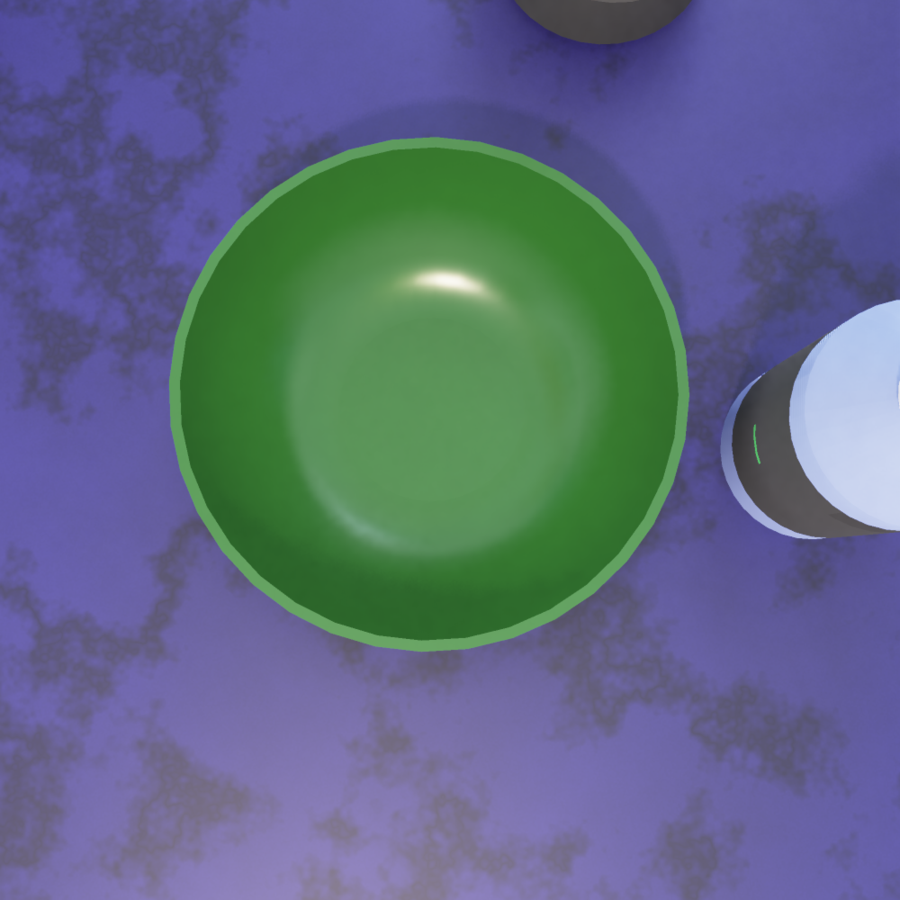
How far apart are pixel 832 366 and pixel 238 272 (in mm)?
166

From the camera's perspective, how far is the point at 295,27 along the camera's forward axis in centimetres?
37.1

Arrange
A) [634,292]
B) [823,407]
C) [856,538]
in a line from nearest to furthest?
[823,407]
[634,292]
[856,538]

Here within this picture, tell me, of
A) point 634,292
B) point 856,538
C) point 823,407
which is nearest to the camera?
point 823,407

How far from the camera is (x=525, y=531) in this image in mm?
342

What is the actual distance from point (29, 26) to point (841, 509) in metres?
0.295

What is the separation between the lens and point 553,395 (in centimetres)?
35.3

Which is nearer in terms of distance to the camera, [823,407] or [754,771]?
[823,407]

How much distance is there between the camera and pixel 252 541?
1.049ft

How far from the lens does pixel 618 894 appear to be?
1.121 ft

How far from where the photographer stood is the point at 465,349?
0.355m

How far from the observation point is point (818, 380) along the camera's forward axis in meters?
0.269

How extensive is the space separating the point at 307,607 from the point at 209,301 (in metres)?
0.091

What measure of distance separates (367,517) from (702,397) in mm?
112

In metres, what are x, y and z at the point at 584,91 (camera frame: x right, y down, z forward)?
(0.044, -0.117, 0.368)

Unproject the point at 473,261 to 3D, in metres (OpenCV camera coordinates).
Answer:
(0.007, -0.058, 0.352)

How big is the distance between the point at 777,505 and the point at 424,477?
0.105 m

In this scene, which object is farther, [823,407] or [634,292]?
[634,292]

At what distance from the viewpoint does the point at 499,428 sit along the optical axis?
0.353m

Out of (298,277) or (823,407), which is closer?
(823,407)

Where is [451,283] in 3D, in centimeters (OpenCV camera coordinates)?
(0.0, -5.2, 35.6)

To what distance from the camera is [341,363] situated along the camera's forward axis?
0.355m

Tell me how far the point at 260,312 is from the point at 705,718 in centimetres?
18.3
